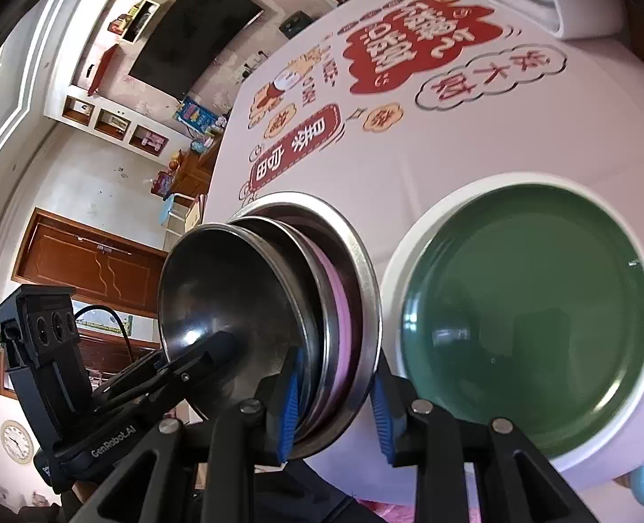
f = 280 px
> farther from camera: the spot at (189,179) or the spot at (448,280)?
That would be the spot at (189,179).
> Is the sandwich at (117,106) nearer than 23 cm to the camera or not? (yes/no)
I can't find the sandwich in this picture.
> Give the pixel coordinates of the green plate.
(525,319)
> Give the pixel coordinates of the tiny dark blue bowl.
There isn't a tiny dark blue bowl in this view.
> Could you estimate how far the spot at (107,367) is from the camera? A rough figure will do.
The spot at (107,367) sits about 238 cm away.
